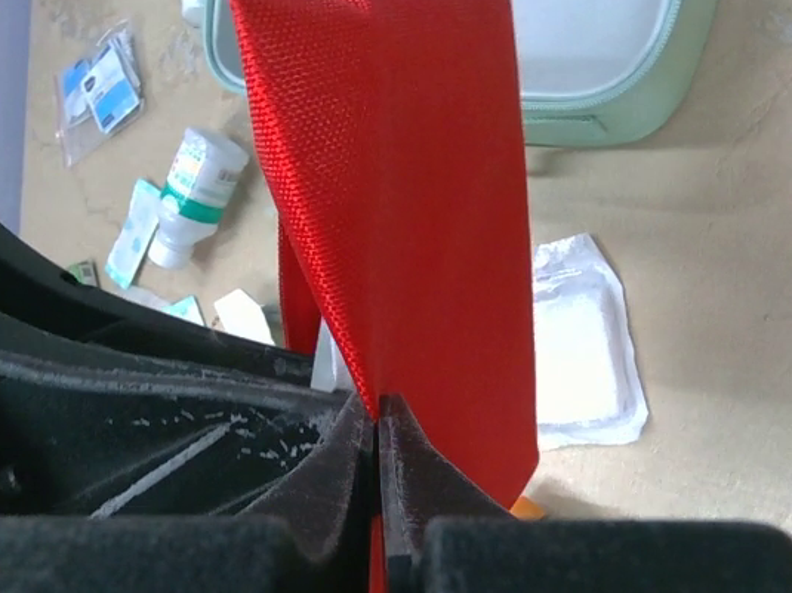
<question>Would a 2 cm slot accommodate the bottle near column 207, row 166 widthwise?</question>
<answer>no</answer>
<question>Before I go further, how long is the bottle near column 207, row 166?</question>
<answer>around 10.3 cm</answer>
